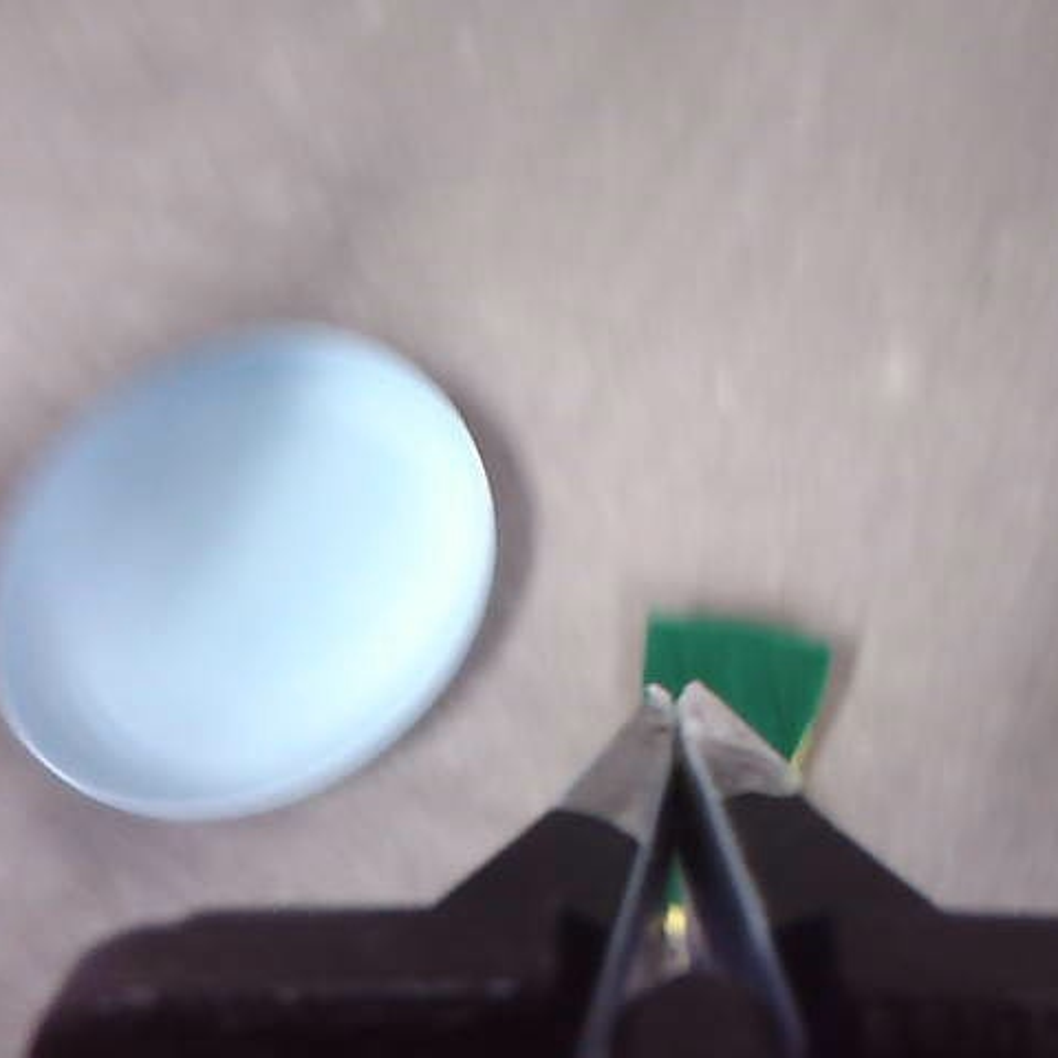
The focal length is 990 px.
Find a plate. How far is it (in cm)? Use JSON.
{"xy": [245, 571], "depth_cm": 41.1}
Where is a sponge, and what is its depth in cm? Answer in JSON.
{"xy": [737, 679], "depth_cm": 34.5}
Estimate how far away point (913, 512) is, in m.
0.407
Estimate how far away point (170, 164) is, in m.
0.524
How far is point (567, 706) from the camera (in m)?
0.384
